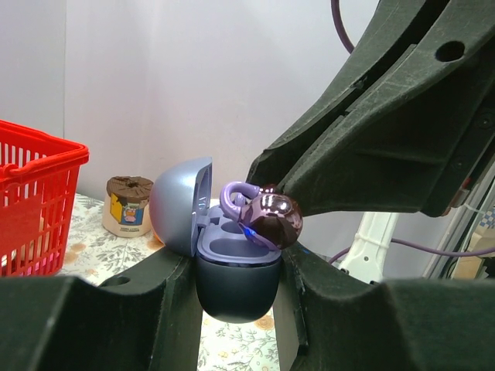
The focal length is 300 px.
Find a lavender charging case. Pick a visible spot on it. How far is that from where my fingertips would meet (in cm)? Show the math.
Where the fingertips would meet: pixel (238, 225), depth ≈ 14.9 cm
Lavender charging case: pixel (237, 270), depth ≈ 8.6 cm
Ahead = object depth − fingertip depth = 8.6 − 14.9 = -6.3 cm
Right of the fingertips ≈ 0.0 cm
Down from the fingertips ≈ 0.5 cm
Total distance = √(ahead² + right² + down²) = √((-6.3)² + 0.0² + 0.5²) = 6.3 cm
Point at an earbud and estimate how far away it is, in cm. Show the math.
Position in the image: (271, 219)
Edges: (244, 234), (276, 191)
Size in pixels = √((276 − 244)² + (234 − 191)²) = 54 px
Real size ≈ 1.7 cm
Depth = focal length × real size / size in pixels = 300 × 1.7 / 54 = 9.4 cm
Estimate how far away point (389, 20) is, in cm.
12.1
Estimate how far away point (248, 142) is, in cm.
74.5
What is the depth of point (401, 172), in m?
0.127
